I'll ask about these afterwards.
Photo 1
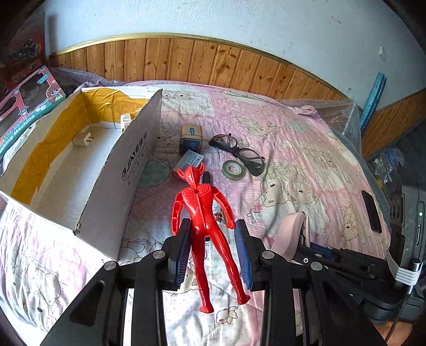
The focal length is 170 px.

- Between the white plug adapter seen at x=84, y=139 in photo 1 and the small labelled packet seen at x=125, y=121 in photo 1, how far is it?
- The estimated distance from the white plug adapter seen at x=84, y=139 in photo 1 to the small labelled packet seen at x=125, y=121 in photo 1 is 119 millimeters.
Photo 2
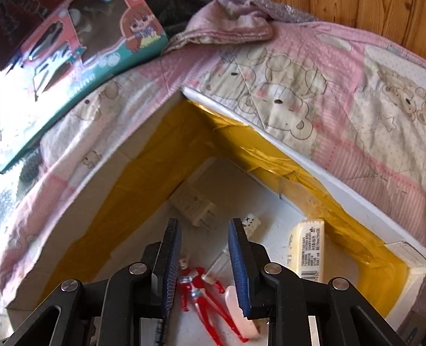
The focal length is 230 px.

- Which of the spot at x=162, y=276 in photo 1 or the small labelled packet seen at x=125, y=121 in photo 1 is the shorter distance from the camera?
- Looking at the spot at x=162, y=276 in photo 1 and the small labelled packet seen at x=125, y=121 in photo 1, what sits nearer the lens is the spot at x=162, y=276 in photo 1.
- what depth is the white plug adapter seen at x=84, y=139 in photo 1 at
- The distance from the camera to the white plug adapter seen at x=84, y=139 in photo 1 comes out to 295 millimeters.
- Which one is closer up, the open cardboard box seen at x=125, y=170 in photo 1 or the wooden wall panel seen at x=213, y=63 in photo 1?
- In the depth comparison of the open cardboard box seen at x=125, y=170 in photo 1 and the wooden wall panel seen at x=213, y=63 in photo 1, the closer one is the open cardboard box.
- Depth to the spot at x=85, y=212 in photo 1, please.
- From where the picture was taken, the spot at x=85, y=212 in photo 1 is about 108 millimeters away.
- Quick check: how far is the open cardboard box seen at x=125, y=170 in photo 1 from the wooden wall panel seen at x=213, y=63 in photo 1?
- A straight line from the open cardboard box seen at x=125, y=170 in photo 1 to the wooden wall panel seen at x=213, y=63 in photo 1 would be 582 millimeters long.
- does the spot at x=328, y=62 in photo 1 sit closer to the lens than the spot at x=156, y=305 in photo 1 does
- no
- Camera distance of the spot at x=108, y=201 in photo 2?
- The spot at x=108, y=201 in photo 2 sits 189 millimeters from the camera.
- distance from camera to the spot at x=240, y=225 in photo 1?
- The spot at x=240, y=225 in photo 1 lies at roughly 108 millimeters from the camera.
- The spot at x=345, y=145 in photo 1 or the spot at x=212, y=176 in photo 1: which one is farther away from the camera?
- Out of the spot at x=345, y=145 in photo 1 and the spot at x=212, y=176 in photo 1, the one further from the camera is the spot at x=345, y=145 in photo 1.
